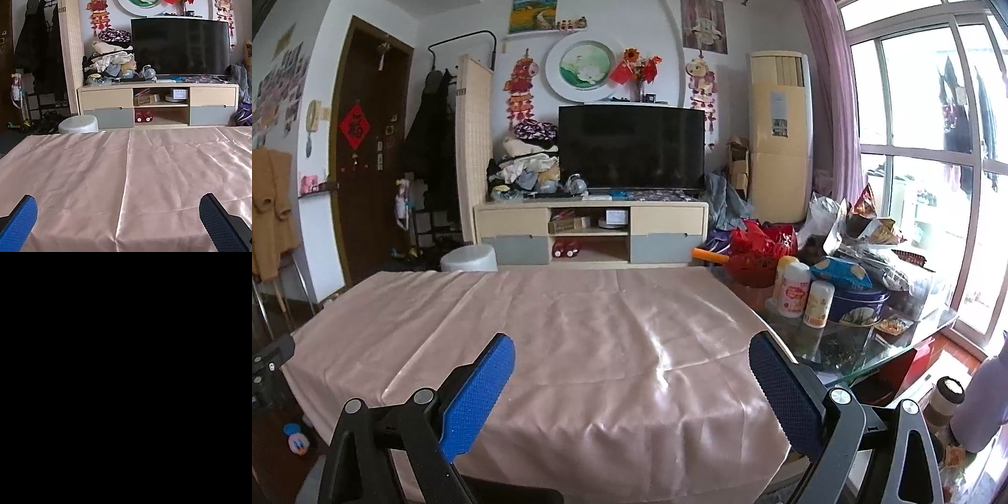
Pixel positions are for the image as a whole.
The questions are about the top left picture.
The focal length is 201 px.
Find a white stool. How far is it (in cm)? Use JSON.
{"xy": [78, 124], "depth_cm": 150.1}
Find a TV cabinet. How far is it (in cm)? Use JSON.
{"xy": [158, 103], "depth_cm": 180.7}
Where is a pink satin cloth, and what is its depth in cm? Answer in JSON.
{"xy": [152, 178], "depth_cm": 45.9}
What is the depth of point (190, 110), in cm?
171.0
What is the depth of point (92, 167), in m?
0.527
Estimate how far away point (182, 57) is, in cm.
191.1
